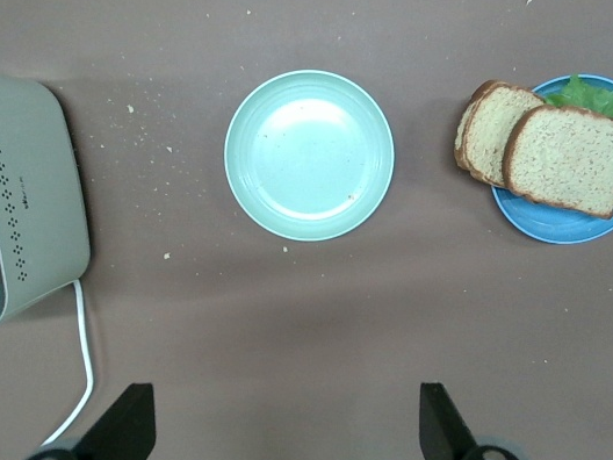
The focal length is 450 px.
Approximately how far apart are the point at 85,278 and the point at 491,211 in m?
0.523

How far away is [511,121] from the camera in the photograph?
1.589 feet

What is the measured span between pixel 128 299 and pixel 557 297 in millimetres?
557

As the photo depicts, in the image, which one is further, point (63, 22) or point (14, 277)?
point (63, 22)

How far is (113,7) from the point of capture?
51.9 centimetres

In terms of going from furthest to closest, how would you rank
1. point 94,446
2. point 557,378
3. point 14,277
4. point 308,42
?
point 557,378
point 308,42
point 14,277
point 94,446

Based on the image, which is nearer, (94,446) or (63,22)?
(94,446)

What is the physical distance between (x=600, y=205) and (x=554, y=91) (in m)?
0.143

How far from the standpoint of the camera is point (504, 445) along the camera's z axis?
615mm

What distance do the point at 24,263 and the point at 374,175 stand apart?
377mm

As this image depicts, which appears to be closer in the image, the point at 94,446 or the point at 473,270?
the point at 94,446

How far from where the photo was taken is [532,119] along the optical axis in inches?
18.43

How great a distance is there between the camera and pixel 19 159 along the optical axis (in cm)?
43.8

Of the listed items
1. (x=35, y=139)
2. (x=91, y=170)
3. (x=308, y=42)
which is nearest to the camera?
(x=35, y=139)

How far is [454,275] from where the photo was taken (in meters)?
0.572

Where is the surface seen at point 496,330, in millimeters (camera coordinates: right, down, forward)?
(249, 132, 585)

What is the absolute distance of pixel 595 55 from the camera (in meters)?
0.517

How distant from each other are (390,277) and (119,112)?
39.1 centimetres

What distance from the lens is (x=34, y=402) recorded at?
0.618 m

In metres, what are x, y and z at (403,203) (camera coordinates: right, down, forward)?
(0.120, -0.033, 0.556)

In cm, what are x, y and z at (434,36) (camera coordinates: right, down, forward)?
(15.0, -22.7, 51.8)

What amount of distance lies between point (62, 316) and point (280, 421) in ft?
1.051

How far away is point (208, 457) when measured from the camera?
2.065 feet
